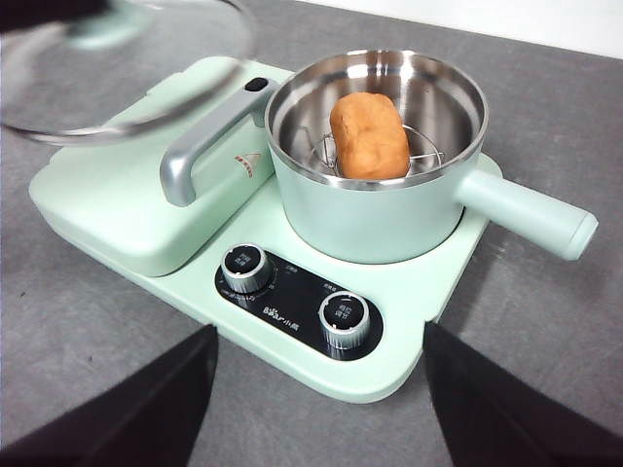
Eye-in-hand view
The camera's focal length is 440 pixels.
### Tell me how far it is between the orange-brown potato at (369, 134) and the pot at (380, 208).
2.3 inches

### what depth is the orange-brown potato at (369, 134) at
12.1 inches

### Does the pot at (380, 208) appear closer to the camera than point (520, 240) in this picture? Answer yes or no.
yes

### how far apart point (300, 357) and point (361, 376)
1.6 inches

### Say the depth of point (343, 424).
12.3 inches

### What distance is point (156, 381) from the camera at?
3.5 inches

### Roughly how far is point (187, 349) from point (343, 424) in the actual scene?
9.5 inches

